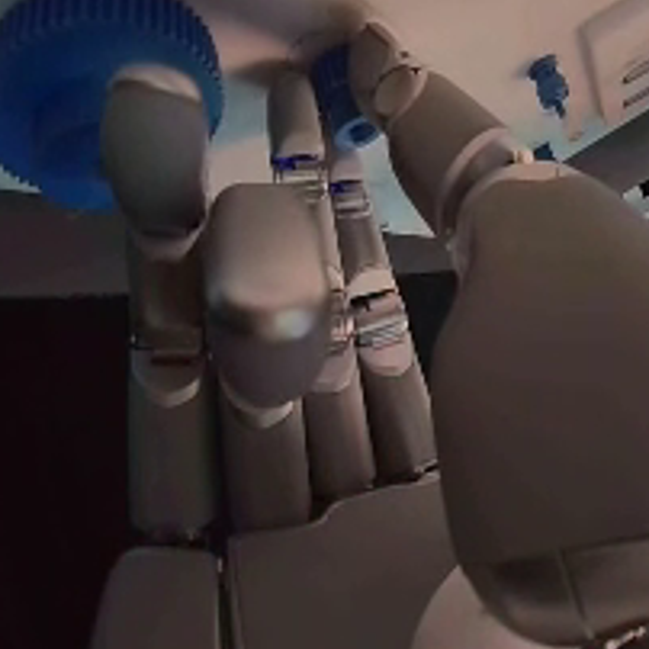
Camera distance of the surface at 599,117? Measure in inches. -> The surface at 599,117 sits about 9.1 in away.
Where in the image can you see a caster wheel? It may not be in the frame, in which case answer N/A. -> N/A
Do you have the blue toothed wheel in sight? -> yes
